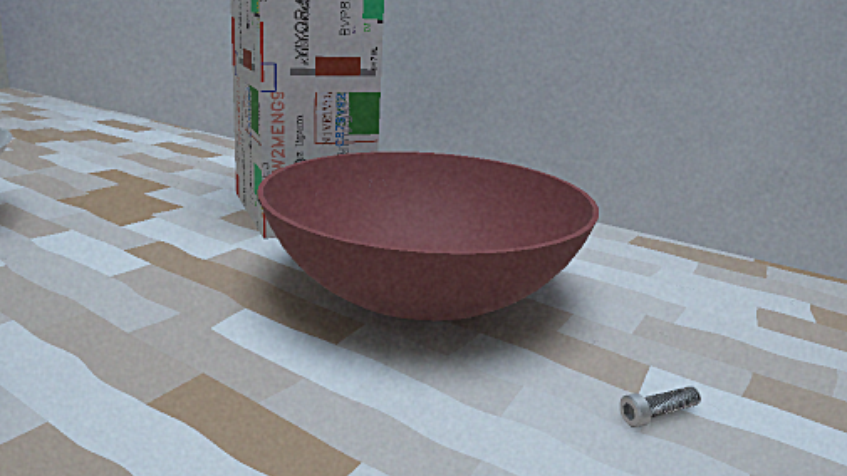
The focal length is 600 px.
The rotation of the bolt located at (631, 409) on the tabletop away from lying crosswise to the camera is 23 degrees.
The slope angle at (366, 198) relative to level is 54 degrees.
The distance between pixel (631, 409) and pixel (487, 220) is 18 cm.
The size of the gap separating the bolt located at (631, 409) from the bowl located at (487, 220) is 6 cm.
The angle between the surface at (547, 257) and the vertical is 20 degrees.
